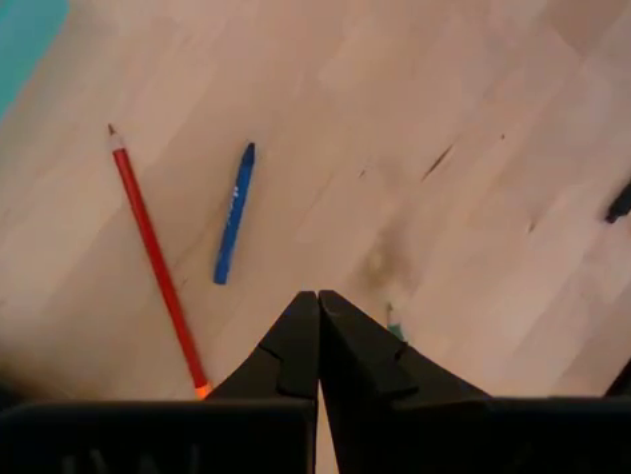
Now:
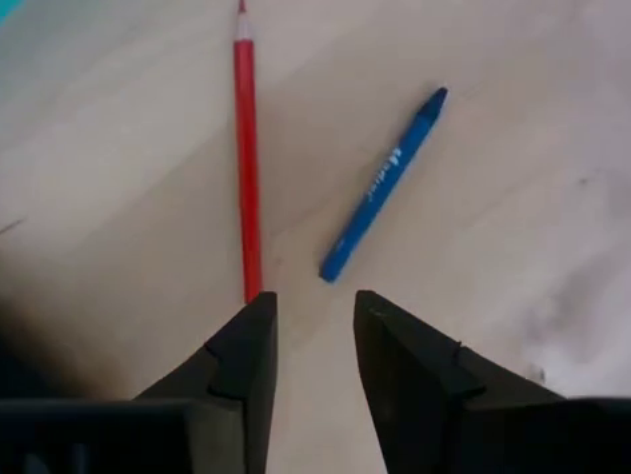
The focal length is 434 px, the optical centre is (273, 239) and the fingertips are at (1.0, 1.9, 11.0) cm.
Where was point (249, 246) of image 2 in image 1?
[161, 276]
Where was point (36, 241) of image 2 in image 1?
[14, 314]
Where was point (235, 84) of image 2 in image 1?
[121, 178]
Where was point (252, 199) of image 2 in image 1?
[155, 244]
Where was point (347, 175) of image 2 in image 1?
[211, 215]
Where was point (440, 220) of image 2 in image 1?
[282, 223]
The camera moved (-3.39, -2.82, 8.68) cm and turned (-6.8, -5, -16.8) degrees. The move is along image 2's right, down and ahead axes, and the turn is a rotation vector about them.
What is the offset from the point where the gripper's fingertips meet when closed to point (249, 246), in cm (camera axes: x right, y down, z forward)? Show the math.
Match in image 1: (161, 276)
Lens distortion: small
With the camera's turn undone = (161, 276) rotated by (6.8, 5, 16.8) degrees = (202, 197)
Disparity in y = 197 - 246 = -49 px
Pixels from centre = 197 - 239 = -42 px
Depth = (focal length × move down - pixels from centre × move ahead) / disparity = (434 × (-2.82) - (-42) × 8.68) / (-49) = (-1223.88 - (-364.56)) / (-49) = -859.32 / (-49) = 17.5 cm
Right of the camera = (x - centre x) × depth / focal length = (249 - 273) × 17.5 / 434 = -1.0 cm
Down from the camera = (y - centre y) × depth / focal length = (246 - 239) × 17.5 / 434 = 0.3 cm
From the fingertips = (right, down, depth) - fingertips = (-1.0, 0.3, 17.5) - (1.0, 1.9, 11.0) = (-2.0, -1.6, 6.5) cm
Would closing now pinch that exact spot? no
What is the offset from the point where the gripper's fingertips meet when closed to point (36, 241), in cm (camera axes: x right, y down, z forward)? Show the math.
Match in image 1: (14, 314)
Lens distortion: small
With the camera's turn undone = (14, 314) rotated by (6.8, 5, 16.8) degrees = (61, 192)
Disparity in y = 192 - 241 = -49 px
Pixels from centre = 192 - 239 = -47 px
Depth = (focal length × move down - pixels from centre × move ahead) / disparity = (434 × (-2.82) - (-47) × 8.68) / (-49) = (-1223.88 - (-407.96)) / (-49) = -815.92 / (-49) = 16.7 cm
Right of the camera = (x - centre x) × depth / focal length = (36 - 273) × 16.7 / 434 = -9.1 cm
Down from the camera = (y - centre y) × depth / focal length = (241 - 239) × 16.7 / 434 = 0.1 cm
From the fingertips = (right, down, depth) - fingertips = (-9.1, 0.1, 16.7) - (1.0, 1.9, 11.0) = (-10.1, -1.8, 5.7) cm
Would closing now pinch that exact spot? no
